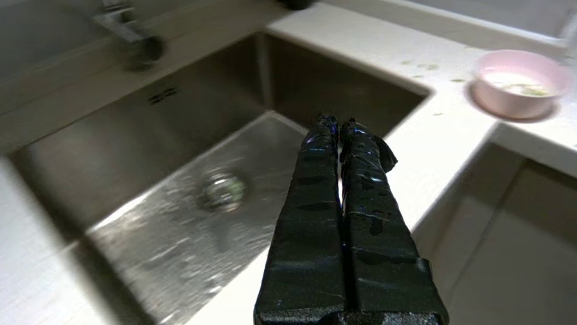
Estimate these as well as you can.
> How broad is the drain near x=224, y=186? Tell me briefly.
Measured across, the drain near x=224, y=186 comes to 10cm.
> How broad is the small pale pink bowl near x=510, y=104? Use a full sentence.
Measured across, the small pale pink bowl near x=510, y=104 comes to 12cm.
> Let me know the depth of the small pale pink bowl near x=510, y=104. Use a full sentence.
The small pale pink bowl near x=510, y=104 lies at roughly 47cm from the camera.
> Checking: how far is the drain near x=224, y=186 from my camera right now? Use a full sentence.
The picture puts the drain near x=224, y=186 at a depth of 72cm.
